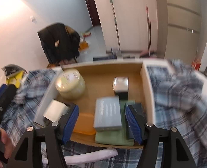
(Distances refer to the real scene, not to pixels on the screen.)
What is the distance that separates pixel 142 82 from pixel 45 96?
0.246 meters

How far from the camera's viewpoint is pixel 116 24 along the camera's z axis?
3.972 ft

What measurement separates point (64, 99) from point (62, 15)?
9.013 ft

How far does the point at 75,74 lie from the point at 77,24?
3.223 meters

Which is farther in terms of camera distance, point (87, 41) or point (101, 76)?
point (87, 41)

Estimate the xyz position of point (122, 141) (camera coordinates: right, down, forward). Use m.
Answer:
(0.033, 0.099, 0.133)

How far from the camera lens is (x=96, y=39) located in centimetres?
240.3

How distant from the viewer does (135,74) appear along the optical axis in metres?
0.233

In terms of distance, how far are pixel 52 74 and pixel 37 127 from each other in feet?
0.670

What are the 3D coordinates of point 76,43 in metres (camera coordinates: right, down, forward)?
(-0.412, -0.615, 1.246)

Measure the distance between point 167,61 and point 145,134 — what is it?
0.297 meters

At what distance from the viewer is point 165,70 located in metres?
0.227

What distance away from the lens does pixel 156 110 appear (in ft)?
0.545

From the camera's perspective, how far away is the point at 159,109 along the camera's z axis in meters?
0.165

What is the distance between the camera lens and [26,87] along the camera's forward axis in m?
0.283

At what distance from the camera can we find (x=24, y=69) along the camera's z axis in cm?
40.7

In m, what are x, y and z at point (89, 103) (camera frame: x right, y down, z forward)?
(-0.032, 0.046, 0.209)

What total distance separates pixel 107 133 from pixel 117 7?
1.510 metres

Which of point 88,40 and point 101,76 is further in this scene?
point 88,40

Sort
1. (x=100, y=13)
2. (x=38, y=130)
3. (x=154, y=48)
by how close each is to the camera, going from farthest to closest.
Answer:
(x=154, y=48) → (x=100, y=13) → (x=38, y=130)

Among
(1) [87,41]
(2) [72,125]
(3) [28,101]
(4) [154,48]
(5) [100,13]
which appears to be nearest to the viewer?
(2) [72,125]

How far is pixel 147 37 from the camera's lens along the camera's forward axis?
123.9 cm

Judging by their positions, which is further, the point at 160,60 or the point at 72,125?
the point at 160,60
